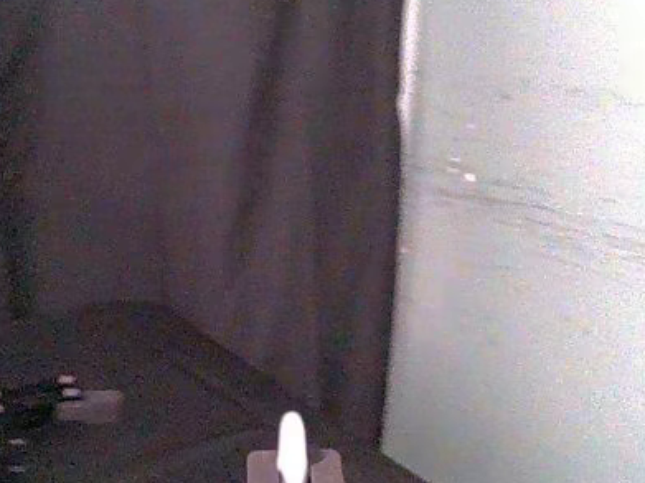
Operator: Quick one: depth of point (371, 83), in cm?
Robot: 81.0
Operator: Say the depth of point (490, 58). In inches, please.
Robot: 29.6
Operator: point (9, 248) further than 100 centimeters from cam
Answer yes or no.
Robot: No.
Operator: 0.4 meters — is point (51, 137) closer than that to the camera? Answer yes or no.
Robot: No.
